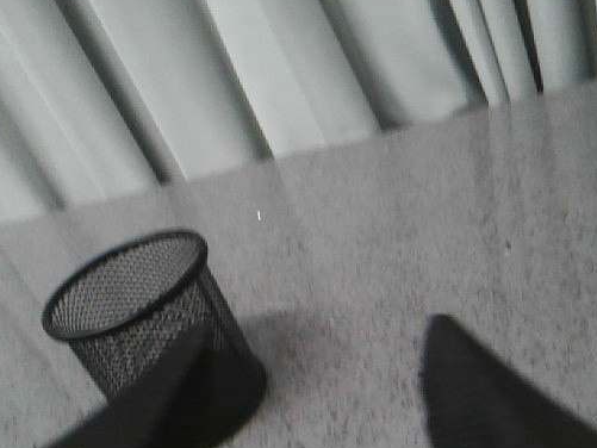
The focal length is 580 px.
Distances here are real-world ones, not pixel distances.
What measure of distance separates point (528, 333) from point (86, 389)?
0.29 metres

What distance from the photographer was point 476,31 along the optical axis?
1.869 feet

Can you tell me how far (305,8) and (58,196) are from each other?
430mm

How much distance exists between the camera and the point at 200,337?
0.10 m

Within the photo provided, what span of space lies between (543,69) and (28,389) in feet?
1.80

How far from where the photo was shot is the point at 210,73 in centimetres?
65.5

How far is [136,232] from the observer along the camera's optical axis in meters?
0.62

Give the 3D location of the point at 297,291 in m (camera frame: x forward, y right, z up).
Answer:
(0.424, -0.001, -0.049)

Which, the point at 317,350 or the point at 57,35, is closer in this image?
the point at 317,350

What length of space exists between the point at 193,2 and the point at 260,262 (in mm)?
315

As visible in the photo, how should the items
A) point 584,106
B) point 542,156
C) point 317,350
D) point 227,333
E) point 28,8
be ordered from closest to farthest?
point 227,333
point 317,350
point 542,156
point 584,106
point 28,8

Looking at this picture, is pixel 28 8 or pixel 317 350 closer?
pixel 317 350

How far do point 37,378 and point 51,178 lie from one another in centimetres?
40.5

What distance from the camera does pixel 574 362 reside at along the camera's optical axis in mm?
285

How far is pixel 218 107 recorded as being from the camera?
26.42 inches

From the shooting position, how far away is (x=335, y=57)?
2.014ft

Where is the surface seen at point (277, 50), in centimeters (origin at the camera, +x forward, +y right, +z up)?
(60.6, -2.2, 18.1)

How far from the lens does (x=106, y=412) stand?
0.270ft

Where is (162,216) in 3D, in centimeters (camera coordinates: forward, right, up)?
(63.2, -14.5, 0.9)

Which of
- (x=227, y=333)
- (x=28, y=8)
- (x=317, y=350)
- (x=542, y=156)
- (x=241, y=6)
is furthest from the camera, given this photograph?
(x=28, y=8)

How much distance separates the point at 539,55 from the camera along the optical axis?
22.99 inches

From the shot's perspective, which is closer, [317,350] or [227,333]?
[227,333]

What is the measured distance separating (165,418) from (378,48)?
1.953ft
